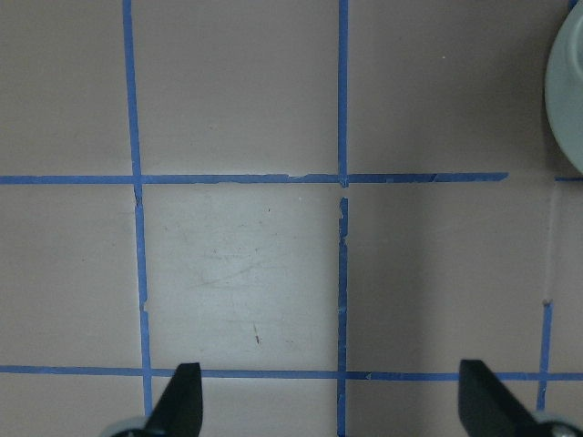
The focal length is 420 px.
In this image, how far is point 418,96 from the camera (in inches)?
18.21

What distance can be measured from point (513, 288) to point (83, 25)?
0.569m

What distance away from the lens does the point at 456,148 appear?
1.538ft

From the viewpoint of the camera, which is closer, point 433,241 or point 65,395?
point 433,241

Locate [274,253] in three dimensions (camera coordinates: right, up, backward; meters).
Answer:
(-0.023, -0.039, -0.492)

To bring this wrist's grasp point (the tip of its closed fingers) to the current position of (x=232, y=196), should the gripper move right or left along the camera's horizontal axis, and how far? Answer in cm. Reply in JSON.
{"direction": "left", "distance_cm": 8.3}

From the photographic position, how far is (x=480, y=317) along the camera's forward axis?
494 mm

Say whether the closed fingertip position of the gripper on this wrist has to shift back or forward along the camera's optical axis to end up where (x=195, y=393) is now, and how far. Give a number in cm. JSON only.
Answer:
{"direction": "back", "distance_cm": 2.2}

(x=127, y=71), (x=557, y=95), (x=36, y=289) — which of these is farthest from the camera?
(x=36, y=289)

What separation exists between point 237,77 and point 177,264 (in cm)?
22.5

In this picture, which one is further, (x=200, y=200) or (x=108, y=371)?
(x=108, y=371)

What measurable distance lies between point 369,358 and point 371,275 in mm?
102

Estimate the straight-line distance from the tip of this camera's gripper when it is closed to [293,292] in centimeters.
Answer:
33.9

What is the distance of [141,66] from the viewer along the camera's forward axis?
0.469m

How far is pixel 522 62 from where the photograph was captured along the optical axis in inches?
17.86

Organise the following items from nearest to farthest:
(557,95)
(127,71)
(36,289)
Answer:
(557,95), (127,71), (36,289)

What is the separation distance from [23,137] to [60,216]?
9.8 centimetres

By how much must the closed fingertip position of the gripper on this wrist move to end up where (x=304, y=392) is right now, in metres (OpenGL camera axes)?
(0.001, -0.153, -0.355)

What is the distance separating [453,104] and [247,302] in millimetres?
324

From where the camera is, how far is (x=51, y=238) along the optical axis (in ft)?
1.641

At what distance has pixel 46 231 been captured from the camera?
49.9cm

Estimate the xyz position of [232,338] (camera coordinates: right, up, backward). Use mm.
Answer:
(-74, -142, -509)

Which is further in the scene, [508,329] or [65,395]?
[65,395]

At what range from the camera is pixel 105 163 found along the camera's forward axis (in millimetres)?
485

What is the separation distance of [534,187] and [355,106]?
0.719 feet

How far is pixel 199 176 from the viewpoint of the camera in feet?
1.585

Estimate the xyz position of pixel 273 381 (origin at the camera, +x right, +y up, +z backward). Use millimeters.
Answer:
(-25, -197, -514)
